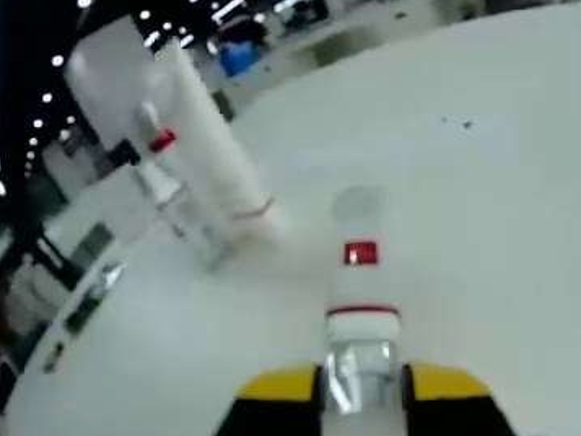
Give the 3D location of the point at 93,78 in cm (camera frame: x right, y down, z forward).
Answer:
(-280.3, -182.0, 383.0)

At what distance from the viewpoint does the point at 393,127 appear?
35.7cm

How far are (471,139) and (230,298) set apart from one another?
0.811 ft

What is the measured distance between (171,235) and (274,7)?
5.297m

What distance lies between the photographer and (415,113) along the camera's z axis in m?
0.360

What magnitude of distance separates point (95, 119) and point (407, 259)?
5271mm

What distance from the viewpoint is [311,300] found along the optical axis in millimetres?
222

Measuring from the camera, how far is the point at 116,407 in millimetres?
248

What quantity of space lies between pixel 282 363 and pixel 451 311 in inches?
4.08

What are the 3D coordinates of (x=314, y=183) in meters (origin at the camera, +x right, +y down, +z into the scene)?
(0.025, -0.036, 0.352)

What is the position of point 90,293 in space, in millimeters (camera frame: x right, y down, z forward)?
(-362, 130, 519)

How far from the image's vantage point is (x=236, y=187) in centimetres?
28.1

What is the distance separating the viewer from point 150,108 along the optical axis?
26.7 centimetres

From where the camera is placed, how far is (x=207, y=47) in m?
4.864

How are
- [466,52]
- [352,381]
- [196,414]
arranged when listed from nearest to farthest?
[352,381] < [196,414] < [466,52]

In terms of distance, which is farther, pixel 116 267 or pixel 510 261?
pixel 116 267

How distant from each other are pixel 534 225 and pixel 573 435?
0.123 m

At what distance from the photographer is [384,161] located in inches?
12.16

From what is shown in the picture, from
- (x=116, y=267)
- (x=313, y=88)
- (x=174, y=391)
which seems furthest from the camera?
(x=313, y=88)

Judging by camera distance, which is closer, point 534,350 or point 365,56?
point 534,350

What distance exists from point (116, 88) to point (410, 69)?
4.694 meters

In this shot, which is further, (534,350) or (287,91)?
(287,91)

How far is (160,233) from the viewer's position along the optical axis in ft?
1.720
